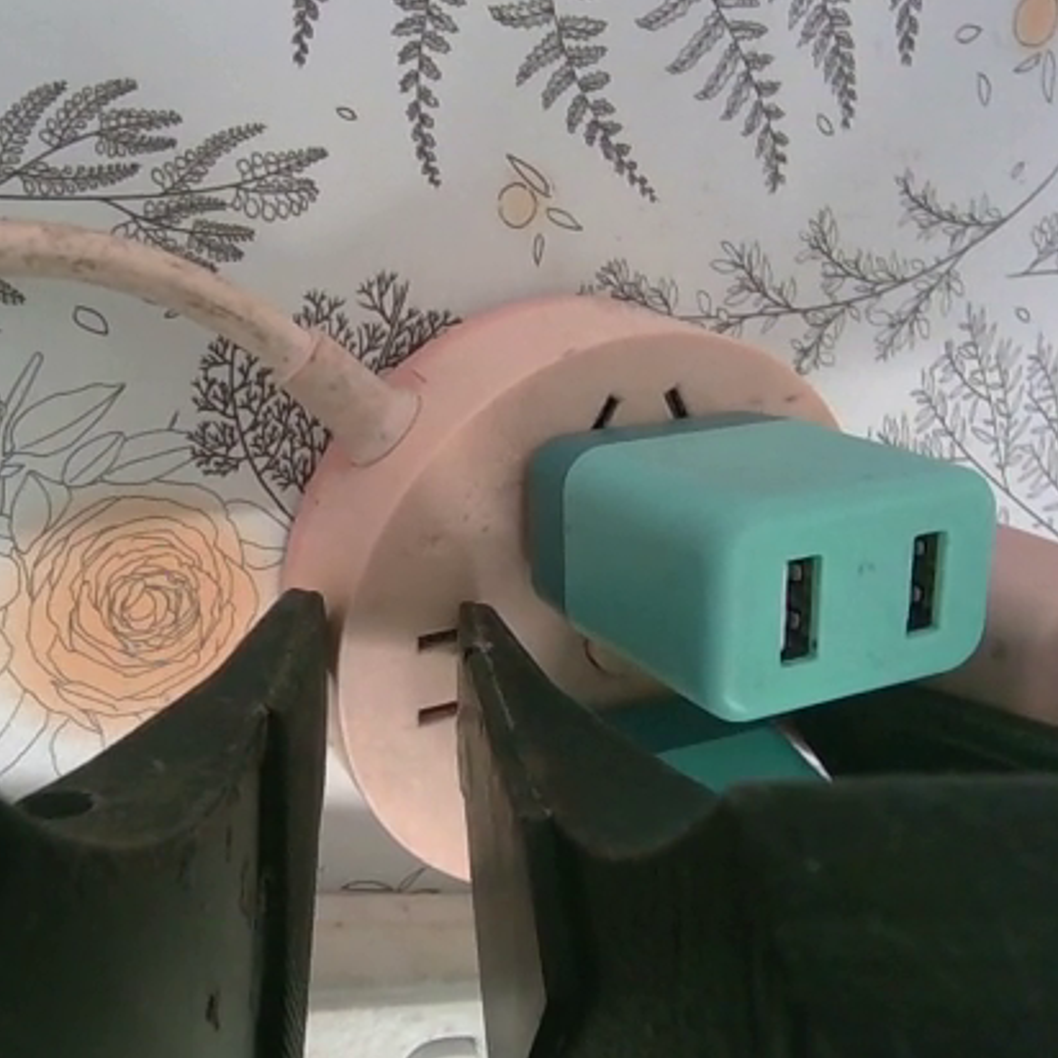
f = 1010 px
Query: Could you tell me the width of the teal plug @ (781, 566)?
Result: 5.6 cm.
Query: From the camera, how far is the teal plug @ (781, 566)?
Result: 10.6 cm.
